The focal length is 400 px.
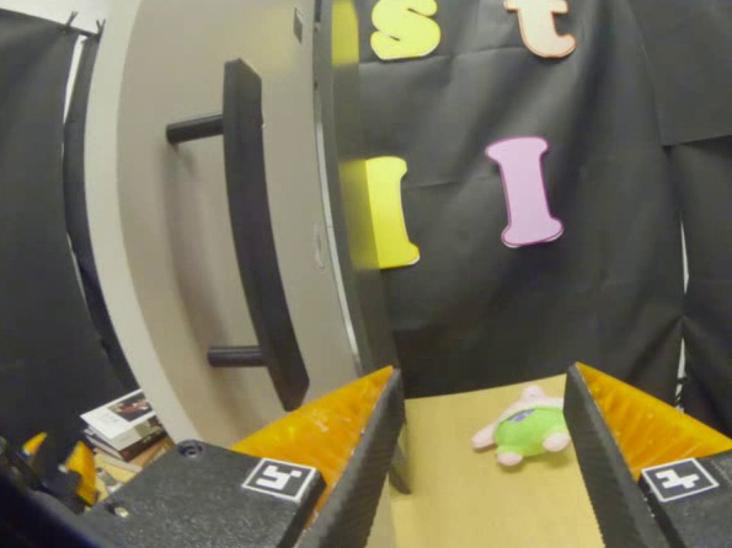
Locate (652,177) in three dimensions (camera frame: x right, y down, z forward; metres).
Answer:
(0.903, -0.336, 0.985)

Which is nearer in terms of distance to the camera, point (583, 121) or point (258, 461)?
point (258, 461)

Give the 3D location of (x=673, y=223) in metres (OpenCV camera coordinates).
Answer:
(0.987, -0.163, 0.994)

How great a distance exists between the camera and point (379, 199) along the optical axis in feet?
3.772

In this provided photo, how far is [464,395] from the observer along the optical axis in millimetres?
983

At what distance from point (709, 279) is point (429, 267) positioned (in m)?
0.898

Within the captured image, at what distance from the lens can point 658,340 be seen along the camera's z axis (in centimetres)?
109.4

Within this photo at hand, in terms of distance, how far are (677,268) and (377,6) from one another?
1453 millimetres

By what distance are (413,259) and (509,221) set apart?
31.4 cm

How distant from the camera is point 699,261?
3.023 feet

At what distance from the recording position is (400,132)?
1.128 metres

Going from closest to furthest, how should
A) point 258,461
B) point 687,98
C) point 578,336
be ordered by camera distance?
1. point 258,461
2. point 687,98
3. point 578,336

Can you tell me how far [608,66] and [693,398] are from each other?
1.411 meters

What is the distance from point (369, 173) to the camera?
3.751ft

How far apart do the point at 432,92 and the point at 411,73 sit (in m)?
0.102

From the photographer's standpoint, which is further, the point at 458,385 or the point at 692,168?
the point at 458,385

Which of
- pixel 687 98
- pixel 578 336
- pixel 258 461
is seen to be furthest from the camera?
pixel 578 336

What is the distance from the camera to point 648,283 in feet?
3.472

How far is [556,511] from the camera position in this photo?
50.2 centimetres

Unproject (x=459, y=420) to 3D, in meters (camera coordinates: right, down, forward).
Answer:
(0.197, 0.402, 0.870)

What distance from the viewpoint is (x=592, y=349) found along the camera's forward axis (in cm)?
114.7

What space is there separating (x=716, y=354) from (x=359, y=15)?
5.794 ft
